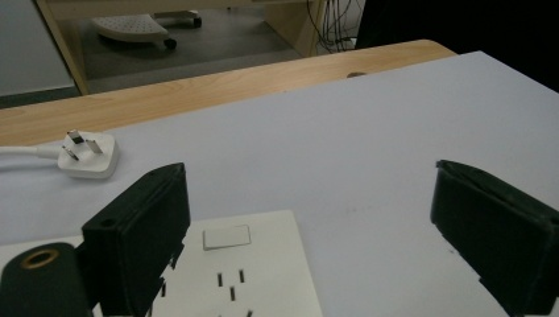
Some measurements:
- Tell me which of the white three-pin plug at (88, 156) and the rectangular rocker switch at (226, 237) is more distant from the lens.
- the white three-pin plug
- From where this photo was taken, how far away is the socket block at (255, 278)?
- 0.170 m
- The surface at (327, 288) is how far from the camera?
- 0.196 m
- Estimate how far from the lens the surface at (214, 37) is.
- 1.778 m
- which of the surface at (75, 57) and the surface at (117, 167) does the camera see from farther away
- the surface at (75, 57)
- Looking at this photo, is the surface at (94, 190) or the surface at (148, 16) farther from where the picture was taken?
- the surface at (148, 16)
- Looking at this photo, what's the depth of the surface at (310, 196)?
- 0.248 m
